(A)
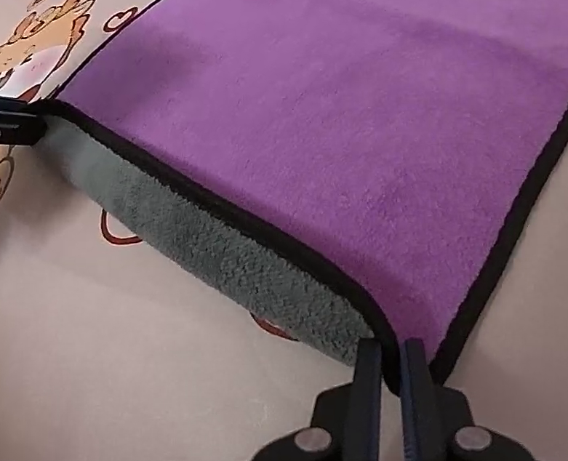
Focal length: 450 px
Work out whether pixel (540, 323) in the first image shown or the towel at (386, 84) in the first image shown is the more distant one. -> The towel at (386, 84) in the first image shown
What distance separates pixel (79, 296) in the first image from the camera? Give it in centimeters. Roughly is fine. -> 19 centimetres
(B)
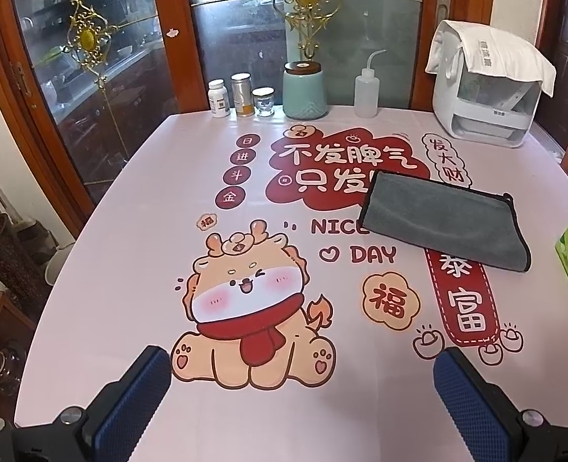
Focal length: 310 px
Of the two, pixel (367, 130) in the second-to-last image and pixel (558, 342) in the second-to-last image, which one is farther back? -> Pixel (367, 130) in the second-to-last image
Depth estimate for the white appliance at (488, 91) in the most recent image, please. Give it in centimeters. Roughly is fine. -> 58 centimetres
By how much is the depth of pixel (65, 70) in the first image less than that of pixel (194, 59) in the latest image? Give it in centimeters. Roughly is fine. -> 46 centimetres
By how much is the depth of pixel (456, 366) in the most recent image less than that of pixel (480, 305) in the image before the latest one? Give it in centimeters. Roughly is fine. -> 5 centimetres
